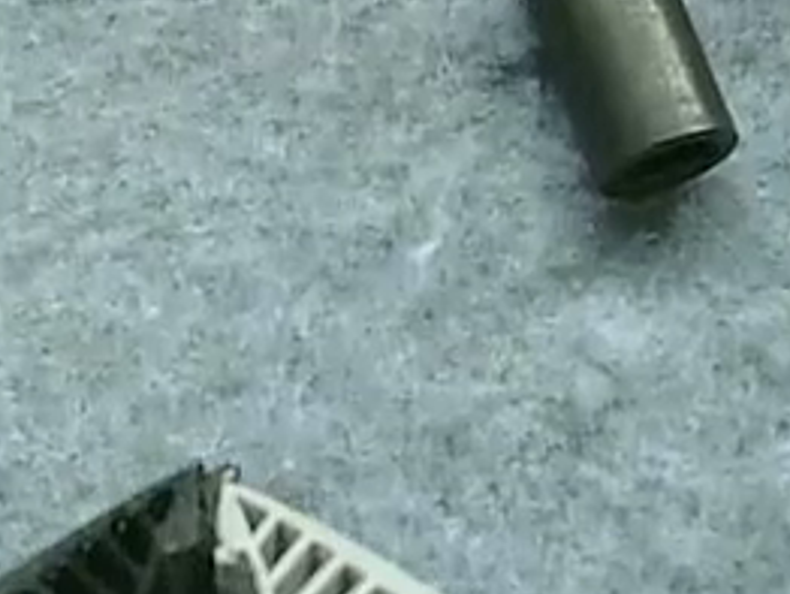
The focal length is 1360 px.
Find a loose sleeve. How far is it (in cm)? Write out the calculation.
Location: (631, 46)
Endpoints: (549, 76), (688, 18)
Apparent span = sqrt((688 - 549)**2 + (76 - 18)**2) = 151 px
Actual span ~ 1.8 cm
Depth = focal length * actual span / apparent span = 1360 * 1.8 / 151 = 16.2 cm
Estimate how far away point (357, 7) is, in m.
0.187
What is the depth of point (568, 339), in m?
0.170
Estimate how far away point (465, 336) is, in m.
0.172
